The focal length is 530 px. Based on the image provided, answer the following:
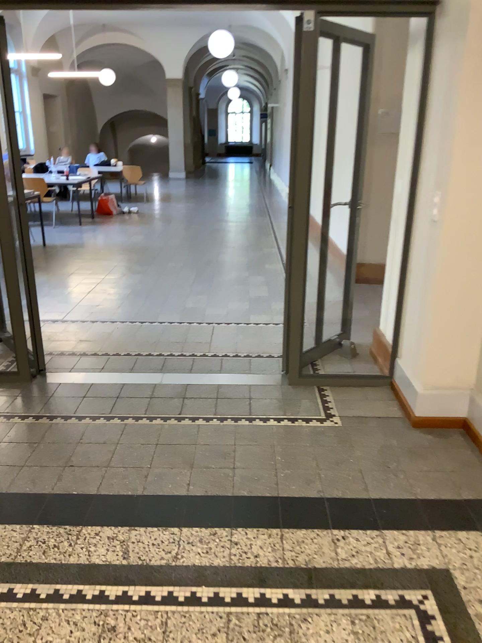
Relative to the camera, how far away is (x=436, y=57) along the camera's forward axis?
2.59 meters

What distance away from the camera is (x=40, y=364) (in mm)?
3430

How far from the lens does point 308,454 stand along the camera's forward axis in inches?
104

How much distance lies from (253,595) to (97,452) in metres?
1.14

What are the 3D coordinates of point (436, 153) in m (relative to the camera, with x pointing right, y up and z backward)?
(0.97, 0.79, -2.62)

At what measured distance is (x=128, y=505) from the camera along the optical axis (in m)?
2.27

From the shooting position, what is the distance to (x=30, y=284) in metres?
3.31

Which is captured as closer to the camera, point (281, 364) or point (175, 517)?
point (175, 517)

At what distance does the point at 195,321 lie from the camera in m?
4.48

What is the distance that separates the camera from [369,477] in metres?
2.48

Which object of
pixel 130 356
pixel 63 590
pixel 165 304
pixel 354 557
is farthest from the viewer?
pixel 165 304

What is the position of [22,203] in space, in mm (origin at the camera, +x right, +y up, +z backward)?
(-1301, 664, -3193)

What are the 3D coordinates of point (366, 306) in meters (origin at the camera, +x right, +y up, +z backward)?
(1.18, 0.07, -5.00)

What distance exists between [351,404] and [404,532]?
1.06 meters

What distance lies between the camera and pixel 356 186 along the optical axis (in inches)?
140

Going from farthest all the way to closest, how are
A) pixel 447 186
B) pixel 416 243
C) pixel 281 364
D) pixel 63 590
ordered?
pixel 281 364 > pixel 416 243 > pixel 447 186 > pixel 63 590

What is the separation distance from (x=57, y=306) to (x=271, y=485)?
2994 millimetres

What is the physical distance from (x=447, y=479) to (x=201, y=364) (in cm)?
177

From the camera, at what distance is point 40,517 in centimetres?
219

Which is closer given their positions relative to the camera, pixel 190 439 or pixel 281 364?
pixel 190 439

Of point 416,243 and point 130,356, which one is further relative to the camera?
point 130,356

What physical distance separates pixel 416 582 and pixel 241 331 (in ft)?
8.51

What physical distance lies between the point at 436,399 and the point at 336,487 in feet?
2.79
